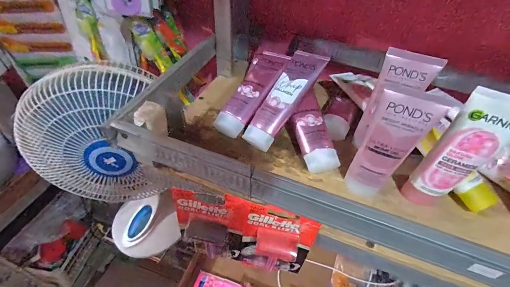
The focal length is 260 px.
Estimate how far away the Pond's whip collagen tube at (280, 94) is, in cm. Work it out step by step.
Edges: (314, 53), (254, 146)
Physical span ≈ 15.5 cm
Span in the image = sqrt((314 - 254)^2 + (146 - 53)^2) = 111 px
Depth = focal length * physical span / span in the image = 260 * 15.5 / 111 = 36.3 cm
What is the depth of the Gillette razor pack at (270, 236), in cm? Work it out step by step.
Edges: (225, 204), (319, 229)
Physical span ≈ 12.3 cm
Span in the image = sqrt((319 - 225)^2 + (229 - 204)^2) = 97 px
Depth = focal length * physical span / span in the image = 260 * 12.3 / 97 = 33.0 cm
